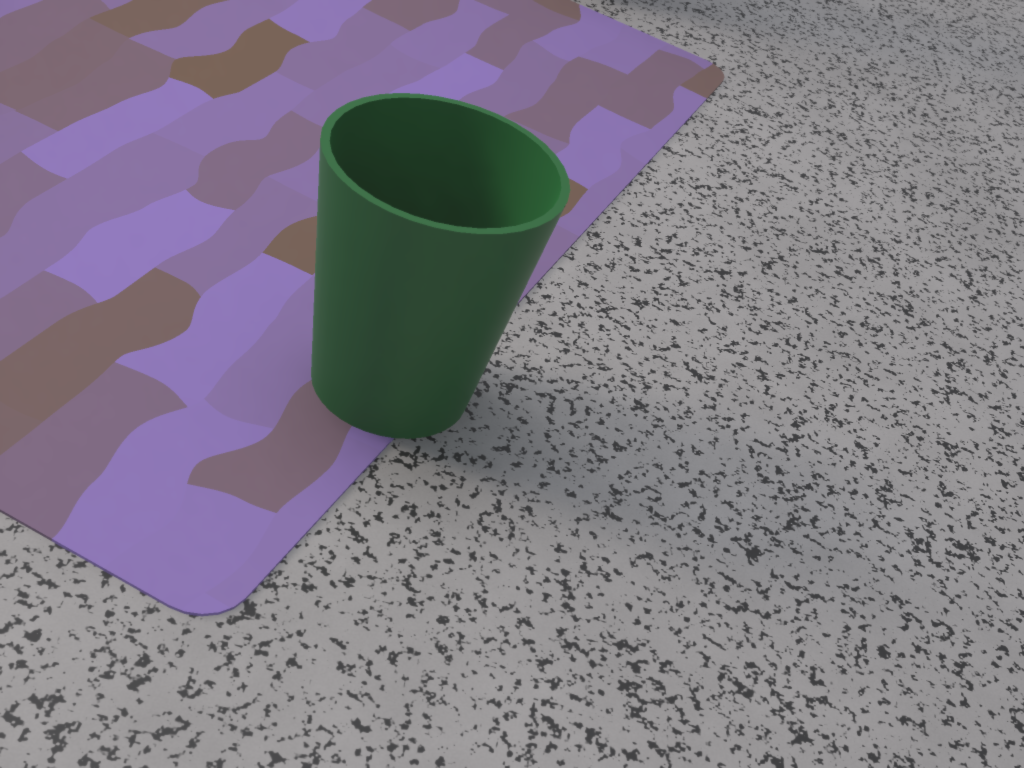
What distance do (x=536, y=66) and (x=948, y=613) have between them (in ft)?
1.22

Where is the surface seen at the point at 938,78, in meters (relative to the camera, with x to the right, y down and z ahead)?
(0.258, -0.185, 0.867)

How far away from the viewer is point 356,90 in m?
0.68

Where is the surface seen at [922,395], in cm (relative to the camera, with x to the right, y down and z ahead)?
(17.2, 0.5, 59.9)

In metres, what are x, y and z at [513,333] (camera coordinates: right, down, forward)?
(0.001, -0.020, 0.561)

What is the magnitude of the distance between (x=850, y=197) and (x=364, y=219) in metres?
0.36

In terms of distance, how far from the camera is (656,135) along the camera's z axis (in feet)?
2.35

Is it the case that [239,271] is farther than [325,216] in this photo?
Yes

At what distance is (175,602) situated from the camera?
41.7cm

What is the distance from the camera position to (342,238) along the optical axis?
44.6 cm

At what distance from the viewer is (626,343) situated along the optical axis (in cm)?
57.4

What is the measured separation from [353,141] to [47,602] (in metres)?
0.18

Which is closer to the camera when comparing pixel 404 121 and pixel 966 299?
pixel 404 121

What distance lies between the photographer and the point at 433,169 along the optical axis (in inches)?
19.67

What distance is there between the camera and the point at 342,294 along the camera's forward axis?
46.0 cm

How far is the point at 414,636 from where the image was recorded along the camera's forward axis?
431mm

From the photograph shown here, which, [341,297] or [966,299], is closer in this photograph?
[341,297]

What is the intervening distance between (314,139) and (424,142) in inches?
5.98

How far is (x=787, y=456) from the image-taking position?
0.54m

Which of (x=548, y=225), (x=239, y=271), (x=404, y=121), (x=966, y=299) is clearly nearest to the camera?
(x=548, y=225)

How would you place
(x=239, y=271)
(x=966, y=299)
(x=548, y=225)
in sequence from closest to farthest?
(x=548, y=225) → (x=239, y=271) → (x=966, y=299)

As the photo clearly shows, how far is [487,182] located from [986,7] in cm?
62.2

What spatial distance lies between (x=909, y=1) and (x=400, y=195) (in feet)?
1.90
